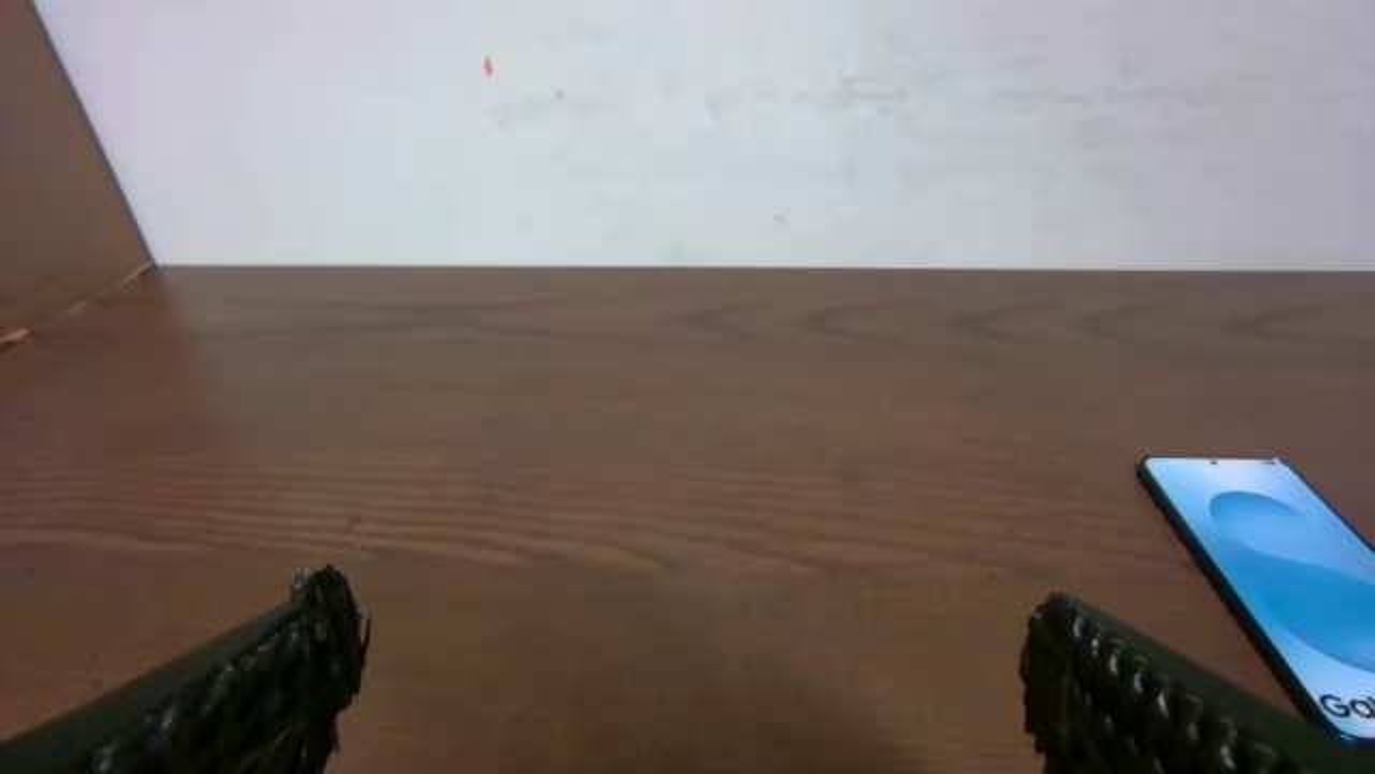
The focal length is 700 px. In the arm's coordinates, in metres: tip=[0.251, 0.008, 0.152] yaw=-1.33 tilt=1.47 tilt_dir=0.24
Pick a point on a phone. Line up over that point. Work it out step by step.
Phone: at (1281, 555)
Where the gripper would land: below the picture
Gap right in the picture ≈ 0.263 m
Gap up in the picture ≈ 0.161 m
Picture right, in the arm's axes = (cos(yaw), sin(yaw)) = (cos(-1.33), sin(-1.33)) = (0.238, -0.971)
Picture up, in the arm's axes = (-sin(yaw), cos(yaw)) = (0.971, 0.238)
Move = gap right × picture right + gap up × picture up = 0.263 × (0.238, -0.971) + 0.161 × (0.971, 0.238) = (0.219, -0.217) m
Goal = tip + move = (0.251, 0.008) + (0.219, -0.217) = (0.470, -0.209) m
Length of the move = √(0.219² + (-0.217)²) = 0.308 m
Lined up before moving (within 0.02 m)? 0.308 ≥ 0.02, so no
